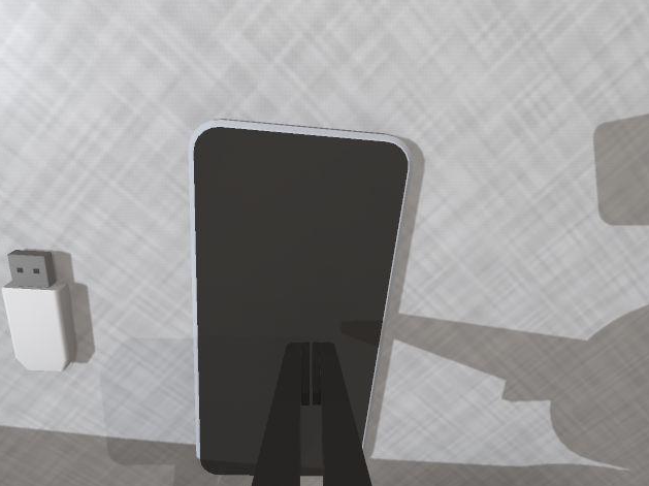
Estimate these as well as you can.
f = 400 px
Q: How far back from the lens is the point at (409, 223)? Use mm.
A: Maybe 148 mm.
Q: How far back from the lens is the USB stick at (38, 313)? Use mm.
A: Maybe 143 mm.
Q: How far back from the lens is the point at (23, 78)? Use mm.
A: Maybe 123 mm.
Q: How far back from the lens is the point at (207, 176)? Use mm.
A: Maybe 129 mm.
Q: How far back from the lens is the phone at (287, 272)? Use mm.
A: Maybe 143 mm.
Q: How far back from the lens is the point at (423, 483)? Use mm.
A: Maybe 197 mm.
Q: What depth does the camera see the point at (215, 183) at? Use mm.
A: 130 mm from the camera.
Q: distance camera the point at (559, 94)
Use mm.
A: 135 mm from the camera.
